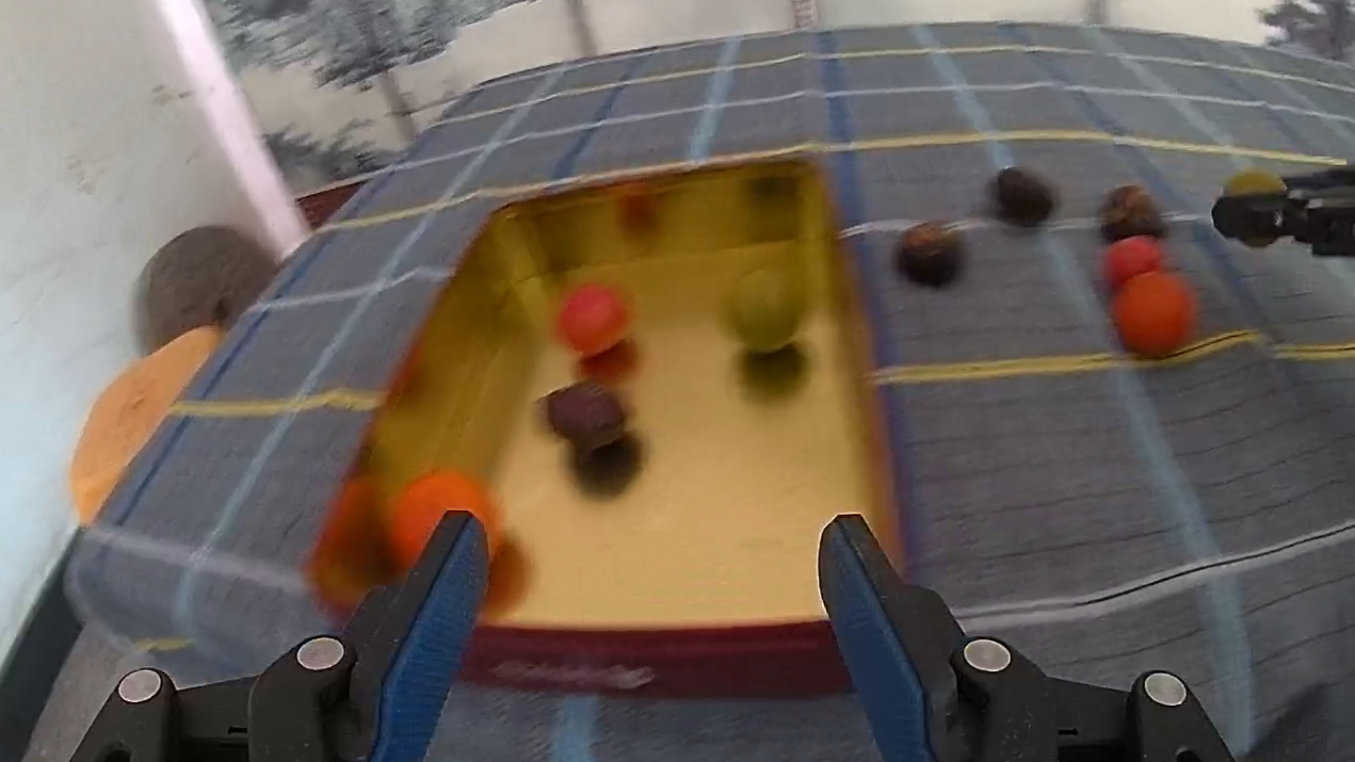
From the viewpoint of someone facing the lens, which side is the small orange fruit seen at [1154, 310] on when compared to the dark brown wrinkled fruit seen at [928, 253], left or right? left
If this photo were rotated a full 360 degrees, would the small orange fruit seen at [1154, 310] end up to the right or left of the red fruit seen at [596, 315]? right
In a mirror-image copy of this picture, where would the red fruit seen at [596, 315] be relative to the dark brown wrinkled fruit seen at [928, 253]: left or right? right
